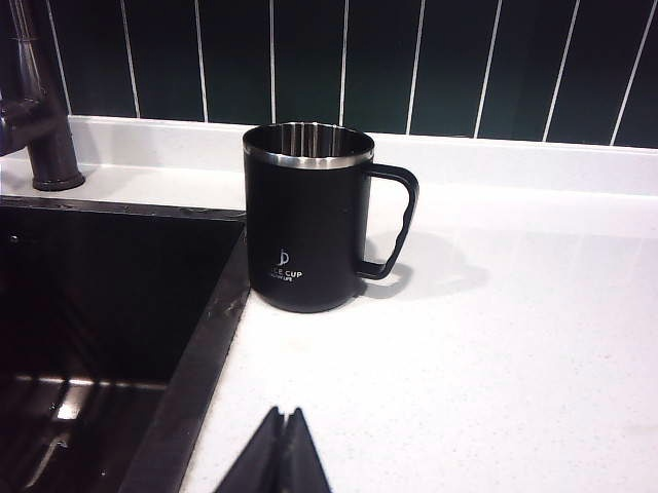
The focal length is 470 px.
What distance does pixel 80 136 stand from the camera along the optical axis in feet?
1.77

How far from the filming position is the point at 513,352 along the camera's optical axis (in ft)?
0.96

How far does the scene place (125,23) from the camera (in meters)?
0.49

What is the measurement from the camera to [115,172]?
54.1 cm

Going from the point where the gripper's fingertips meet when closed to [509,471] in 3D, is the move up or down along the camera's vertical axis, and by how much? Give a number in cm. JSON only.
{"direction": "down", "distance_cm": 6.9}

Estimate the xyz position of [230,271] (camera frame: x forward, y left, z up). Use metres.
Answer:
(0.356, 0.079, -0.020)

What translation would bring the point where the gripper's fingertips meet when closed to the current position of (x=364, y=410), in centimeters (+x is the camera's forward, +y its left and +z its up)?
(15.2, -2.5, -5.0)

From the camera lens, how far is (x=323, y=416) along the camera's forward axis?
24.3cm

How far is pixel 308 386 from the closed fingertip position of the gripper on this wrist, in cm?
17.0

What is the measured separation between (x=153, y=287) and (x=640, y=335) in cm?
40.9

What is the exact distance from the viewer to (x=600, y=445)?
0.769ft

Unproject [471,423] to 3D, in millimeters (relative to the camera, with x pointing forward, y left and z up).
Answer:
(243, -71, -93)

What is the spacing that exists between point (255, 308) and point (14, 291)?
300mm

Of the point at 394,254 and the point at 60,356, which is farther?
the point at 60,356

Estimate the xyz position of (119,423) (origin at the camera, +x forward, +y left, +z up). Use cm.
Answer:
(47.4, 21.7, -18.1)

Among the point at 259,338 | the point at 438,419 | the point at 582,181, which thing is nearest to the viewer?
the point at 438,419

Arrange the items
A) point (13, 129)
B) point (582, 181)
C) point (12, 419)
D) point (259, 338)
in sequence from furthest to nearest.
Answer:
point (582, 181) → point (12, 419) → point (13, 129) → point (259, 338)

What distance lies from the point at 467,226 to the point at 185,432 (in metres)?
0.33

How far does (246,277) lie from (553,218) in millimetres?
327

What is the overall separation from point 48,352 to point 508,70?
1.888 ft

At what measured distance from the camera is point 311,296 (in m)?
0.31

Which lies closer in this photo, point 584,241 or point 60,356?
point 584,241

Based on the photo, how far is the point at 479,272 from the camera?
0.38 meters

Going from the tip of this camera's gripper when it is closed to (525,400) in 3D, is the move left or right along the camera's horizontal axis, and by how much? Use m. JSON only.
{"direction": "right", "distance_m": 0.114}

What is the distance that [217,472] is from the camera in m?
0.21

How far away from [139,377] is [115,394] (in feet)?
0.10

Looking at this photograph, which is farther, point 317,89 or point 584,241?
point 317,89
